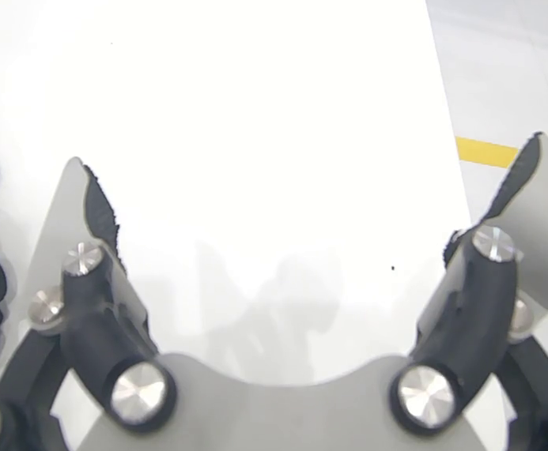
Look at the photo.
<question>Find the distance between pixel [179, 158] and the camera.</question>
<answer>23.8 centimetres</answer>
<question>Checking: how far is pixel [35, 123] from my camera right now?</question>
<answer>23.0 centimetres</answer>
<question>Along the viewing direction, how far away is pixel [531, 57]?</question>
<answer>159.2 centimetres</answer>
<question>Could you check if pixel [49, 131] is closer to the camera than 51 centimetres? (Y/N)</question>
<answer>Y</answer>
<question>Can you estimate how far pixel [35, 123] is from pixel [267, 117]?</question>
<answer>14.9 centimetres</answer>
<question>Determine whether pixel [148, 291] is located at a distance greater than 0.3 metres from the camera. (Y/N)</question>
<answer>N</answer>
